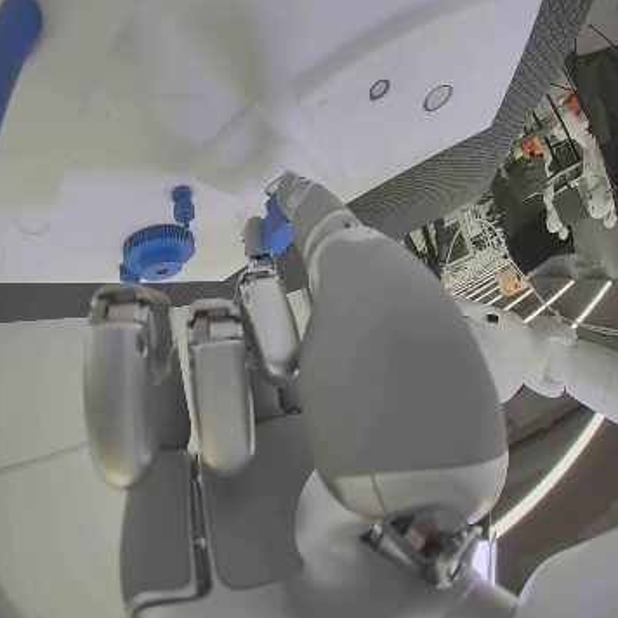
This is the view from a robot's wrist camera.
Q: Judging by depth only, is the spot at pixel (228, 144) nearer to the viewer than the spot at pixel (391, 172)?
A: yes
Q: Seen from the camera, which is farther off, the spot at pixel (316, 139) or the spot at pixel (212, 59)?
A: spot at pixel (316, 139)
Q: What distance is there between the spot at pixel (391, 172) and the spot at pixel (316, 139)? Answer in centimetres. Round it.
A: 11
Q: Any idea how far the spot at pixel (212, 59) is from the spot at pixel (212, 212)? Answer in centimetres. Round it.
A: 11
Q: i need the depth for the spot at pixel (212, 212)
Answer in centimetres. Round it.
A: 17
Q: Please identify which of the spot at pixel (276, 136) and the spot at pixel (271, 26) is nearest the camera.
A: spot at pixel (271, 26)
